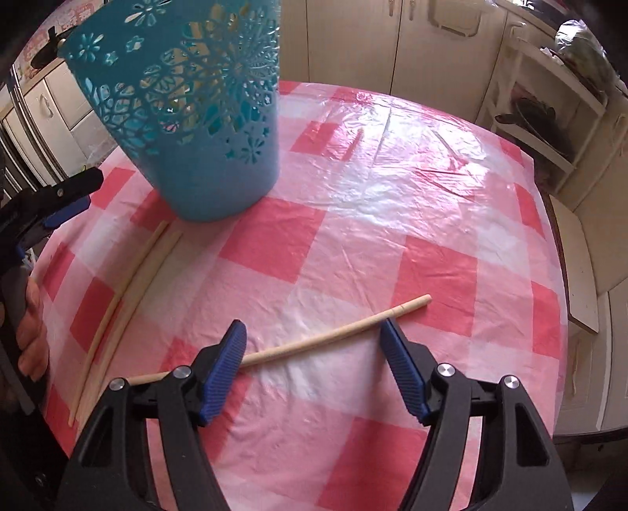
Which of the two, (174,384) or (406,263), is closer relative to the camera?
(174,384)

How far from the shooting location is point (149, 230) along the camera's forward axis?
0.161m

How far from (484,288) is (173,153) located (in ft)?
0.664

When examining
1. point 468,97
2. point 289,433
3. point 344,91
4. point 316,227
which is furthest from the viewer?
point 468,97

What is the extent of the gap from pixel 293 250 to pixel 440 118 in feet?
0.828

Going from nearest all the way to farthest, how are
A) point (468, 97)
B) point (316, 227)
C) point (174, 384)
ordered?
1. point (174, 384)
2. point (316, 227)
3. point (468, 97)

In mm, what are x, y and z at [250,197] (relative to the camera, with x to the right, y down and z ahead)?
(-44, -45, 159)

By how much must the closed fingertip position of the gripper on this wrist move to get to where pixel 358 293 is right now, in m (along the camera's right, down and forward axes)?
(0.024, -0.020, 0.005)

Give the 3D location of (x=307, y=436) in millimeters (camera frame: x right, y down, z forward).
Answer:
(-4, 85, 97)

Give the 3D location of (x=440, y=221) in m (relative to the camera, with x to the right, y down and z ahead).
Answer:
(0.092, -0.031, 0.157)

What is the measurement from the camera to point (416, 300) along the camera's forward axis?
0.419 feet

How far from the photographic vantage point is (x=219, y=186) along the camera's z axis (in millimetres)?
135

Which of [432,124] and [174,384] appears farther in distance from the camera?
[432,124]

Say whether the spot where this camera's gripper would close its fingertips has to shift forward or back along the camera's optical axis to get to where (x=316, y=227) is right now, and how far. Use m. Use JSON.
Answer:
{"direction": "forward", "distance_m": 0.028}

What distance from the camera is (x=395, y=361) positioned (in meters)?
0.096

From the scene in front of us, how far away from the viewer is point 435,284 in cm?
13.5

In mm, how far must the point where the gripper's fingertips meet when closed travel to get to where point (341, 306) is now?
19

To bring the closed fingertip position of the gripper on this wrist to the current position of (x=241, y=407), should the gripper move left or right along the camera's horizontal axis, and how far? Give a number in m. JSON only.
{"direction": "left", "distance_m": 0.039}

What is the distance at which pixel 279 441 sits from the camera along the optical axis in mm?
95

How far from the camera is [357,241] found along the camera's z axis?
151mm

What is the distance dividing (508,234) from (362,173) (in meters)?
0.135

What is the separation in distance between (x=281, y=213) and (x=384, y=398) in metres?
0.132

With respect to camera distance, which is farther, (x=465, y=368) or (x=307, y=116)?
(x=307, y=116)

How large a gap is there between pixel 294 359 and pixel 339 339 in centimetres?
2.6

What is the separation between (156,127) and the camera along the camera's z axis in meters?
0.084

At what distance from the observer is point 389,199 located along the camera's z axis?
0.550ft

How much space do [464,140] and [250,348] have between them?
11.36 inches
